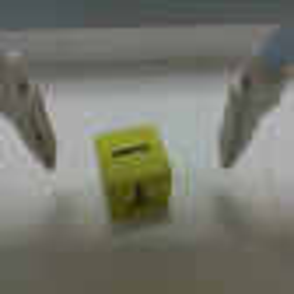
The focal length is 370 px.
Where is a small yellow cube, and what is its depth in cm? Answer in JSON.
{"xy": [134, 169], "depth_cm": 17.6}
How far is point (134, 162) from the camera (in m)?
0.178
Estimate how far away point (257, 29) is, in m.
0.265
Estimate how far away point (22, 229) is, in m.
0.197
